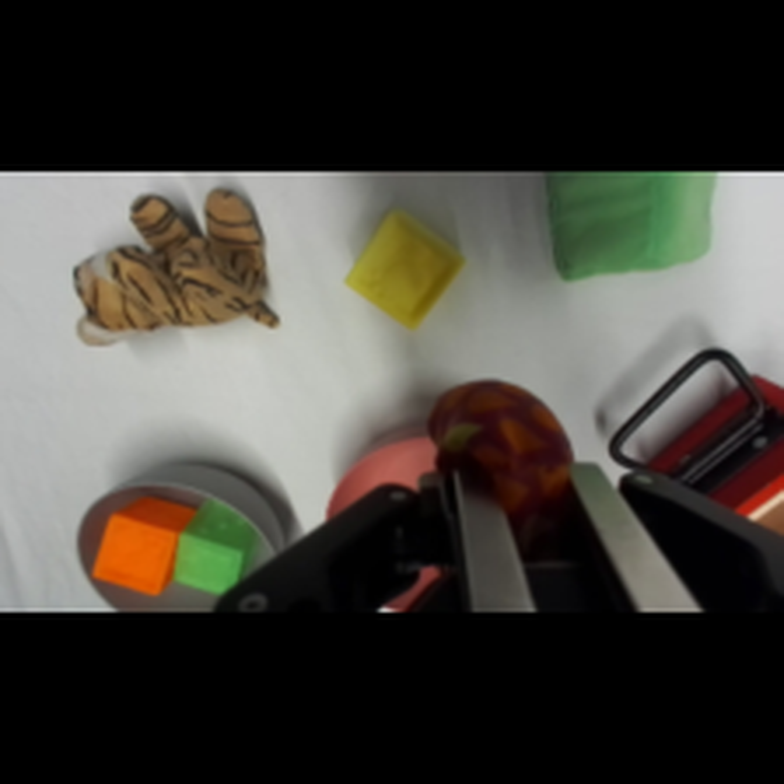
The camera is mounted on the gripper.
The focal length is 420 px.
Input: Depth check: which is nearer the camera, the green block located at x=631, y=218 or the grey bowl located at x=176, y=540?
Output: Going with the green block.
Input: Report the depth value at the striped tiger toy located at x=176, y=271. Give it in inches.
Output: I'd estimate 9.4 in.
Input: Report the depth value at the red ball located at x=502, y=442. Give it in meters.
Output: Approximately 0.112 m.
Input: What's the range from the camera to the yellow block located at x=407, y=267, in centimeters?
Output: Roughly 26.5 cm.
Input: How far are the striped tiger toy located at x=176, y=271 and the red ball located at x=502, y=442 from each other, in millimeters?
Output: It's about 215 mm.
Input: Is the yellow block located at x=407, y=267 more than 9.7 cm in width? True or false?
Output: false
